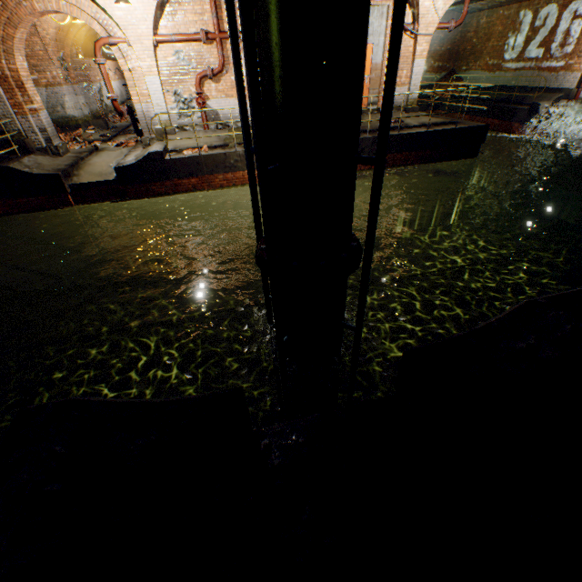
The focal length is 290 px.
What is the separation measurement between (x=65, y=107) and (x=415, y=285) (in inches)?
728

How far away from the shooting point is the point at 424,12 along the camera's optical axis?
419 inches

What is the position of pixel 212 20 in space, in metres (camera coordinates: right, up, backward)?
(-2.66, 9.16, -9.85)

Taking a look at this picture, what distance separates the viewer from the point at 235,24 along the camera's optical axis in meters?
2.64

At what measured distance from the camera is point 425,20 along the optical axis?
10859mm

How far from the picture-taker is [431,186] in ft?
42.5

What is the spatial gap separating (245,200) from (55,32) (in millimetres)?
11402

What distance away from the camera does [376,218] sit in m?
2.93

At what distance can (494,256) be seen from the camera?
1332cm

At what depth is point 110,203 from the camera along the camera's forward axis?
33.6 feet

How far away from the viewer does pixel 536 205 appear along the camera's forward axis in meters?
15.4

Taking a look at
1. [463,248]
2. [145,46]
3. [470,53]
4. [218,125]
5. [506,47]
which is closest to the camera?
[145,46]

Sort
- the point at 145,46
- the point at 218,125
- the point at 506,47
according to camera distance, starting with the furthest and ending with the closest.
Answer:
the point at 506,47, the point at 218,125, the point at 145,46

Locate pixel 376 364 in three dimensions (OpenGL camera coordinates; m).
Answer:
(2.68, -2.28, -9.06)

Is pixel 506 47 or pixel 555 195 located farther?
pixel 506 47

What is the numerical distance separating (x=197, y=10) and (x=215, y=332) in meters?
10.8

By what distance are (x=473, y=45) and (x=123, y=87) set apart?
26.0m

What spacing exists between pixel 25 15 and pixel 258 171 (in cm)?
1255

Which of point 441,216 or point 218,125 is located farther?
point 441,216

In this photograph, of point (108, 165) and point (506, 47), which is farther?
point (506, 47)

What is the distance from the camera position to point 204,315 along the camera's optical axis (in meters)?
11.2

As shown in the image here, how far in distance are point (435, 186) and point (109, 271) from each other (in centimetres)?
1445

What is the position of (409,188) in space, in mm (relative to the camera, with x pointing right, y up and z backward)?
(5203, 4485, -12758)
